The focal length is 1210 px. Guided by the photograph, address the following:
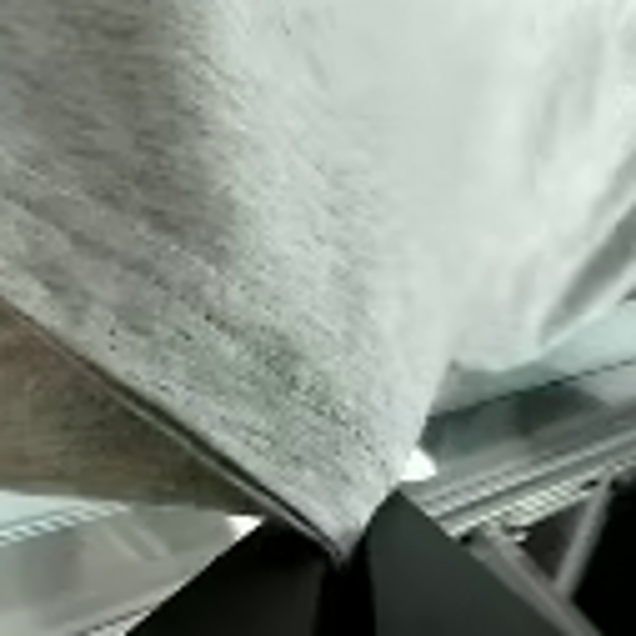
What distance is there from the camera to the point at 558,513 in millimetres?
628

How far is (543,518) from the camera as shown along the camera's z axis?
61.7 centimetres

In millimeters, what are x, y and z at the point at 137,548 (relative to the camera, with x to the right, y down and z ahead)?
(-59, 76, 397)

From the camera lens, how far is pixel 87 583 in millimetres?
386

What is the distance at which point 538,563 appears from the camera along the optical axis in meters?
0.635

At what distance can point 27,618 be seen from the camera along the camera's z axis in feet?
1.226

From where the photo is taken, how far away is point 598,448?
0.640 metres

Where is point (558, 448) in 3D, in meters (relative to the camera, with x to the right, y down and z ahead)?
(0.122, 0.066, 0.609)

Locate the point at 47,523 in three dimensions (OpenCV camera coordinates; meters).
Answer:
(-0.080, 0.061, 0.357)

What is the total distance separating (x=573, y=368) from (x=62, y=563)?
296mm

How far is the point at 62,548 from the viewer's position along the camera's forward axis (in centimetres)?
36.9

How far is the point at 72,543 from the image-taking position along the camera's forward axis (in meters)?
0.371

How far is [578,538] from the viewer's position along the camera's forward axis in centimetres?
65.4
